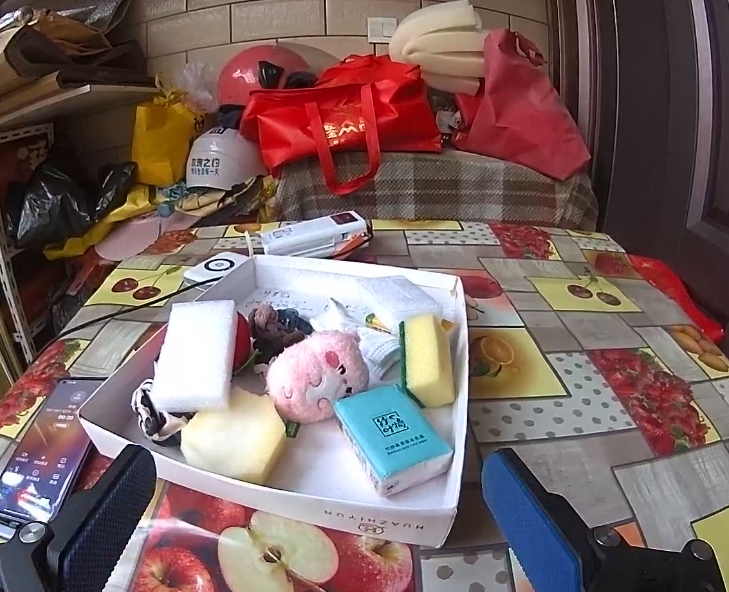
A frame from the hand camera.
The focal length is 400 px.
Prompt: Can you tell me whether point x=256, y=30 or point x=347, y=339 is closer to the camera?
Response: point x=347, y=339

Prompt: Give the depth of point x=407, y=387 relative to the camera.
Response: approx. 27.0 centimeters

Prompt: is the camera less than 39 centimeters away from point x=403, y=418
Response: yes

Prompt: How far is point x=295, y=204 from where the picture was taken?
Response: approx. 84.7 centimeters

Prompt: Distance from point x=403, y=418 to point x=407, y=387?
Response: approx. 3.0 centimeters

